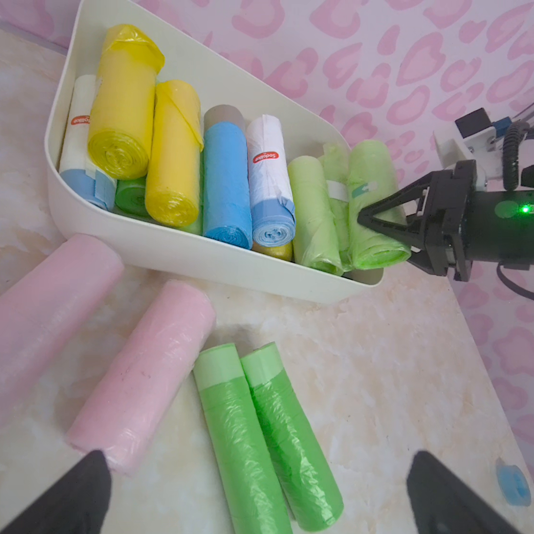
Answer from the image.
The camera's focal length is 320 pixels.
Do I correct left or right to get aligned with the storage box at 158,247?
Left for the storage box at 158,247.
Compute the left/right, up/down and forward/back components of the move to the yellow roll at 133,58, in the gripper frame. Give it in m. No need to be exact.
It's 0.11 metres to the left, 0.13 metres up and 0.27 metres forward in the gripper's frame.
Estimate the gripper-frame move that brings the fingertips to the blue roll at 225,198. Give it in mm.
The hand-frame displacement from the fingertips to the blue roll at 225,198 is 29 millimetres to the left, 25 millimetres up and 222 millimetres forward.
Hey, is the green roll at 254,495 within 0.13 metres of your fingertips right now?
no
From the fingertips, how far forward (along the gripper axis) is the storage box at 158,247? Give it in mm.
Estimated 180 millimetres.
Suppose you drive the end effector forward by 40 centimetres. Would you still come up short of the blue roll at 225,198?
no
